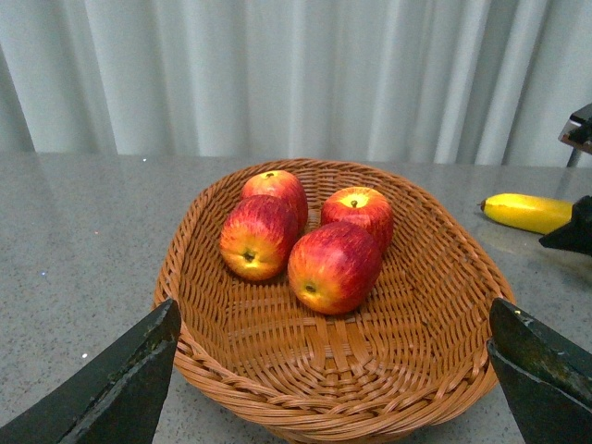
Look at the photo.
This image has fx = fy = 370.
### Camera-to-point <477, 105> range (centimetres)?
63 centimetres.

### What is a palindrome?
It is a word or phrase that reads the same forwards and backwards.

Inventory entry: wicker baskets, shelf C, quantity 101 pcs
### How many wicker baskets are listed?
101 pcs

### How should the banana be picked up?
Grip it gently around the middle so the soft fruit doesn't bruise.

### Quick check: how far is the apple basket at <324, 371> from the table banana at <526, 211> (centimetres)?
34 centimetres.

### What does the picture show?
A brown woven basket holding red and yellow fruit sits on a gray speckled surface, with a yellow banana near a black gripper at the right and dark gripper fingers in the foreground.

